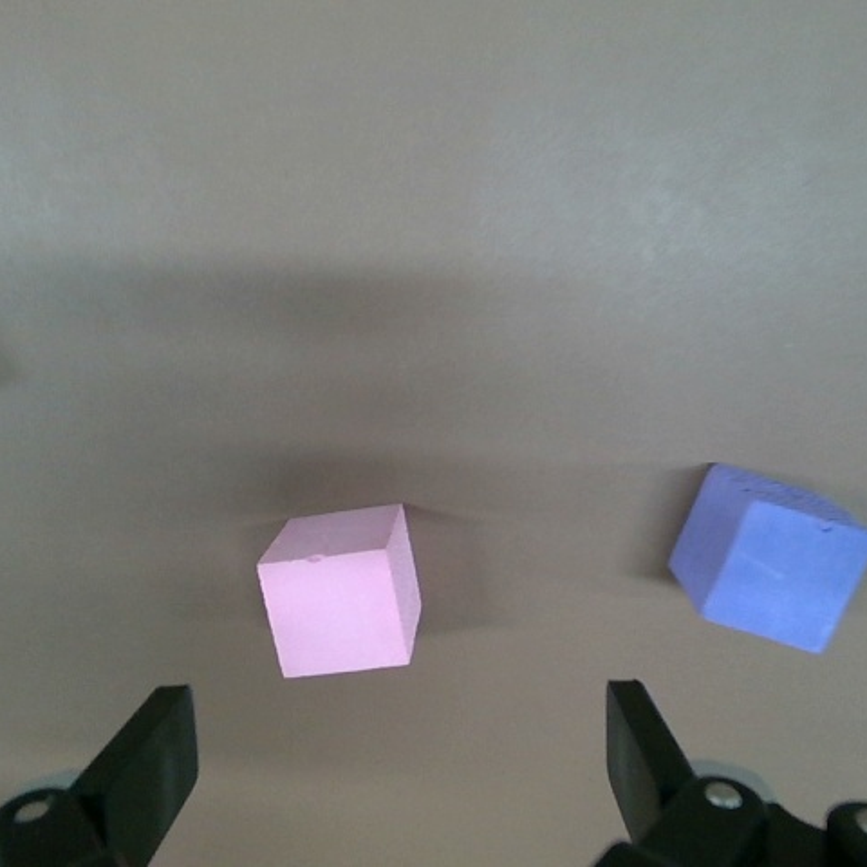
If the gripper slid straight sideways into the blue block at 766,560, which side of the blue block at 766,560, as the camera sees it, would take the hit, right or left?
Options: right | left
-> left
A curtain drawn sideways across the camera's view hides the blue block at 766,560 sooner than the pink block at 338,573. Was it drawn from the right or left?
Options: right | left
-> right
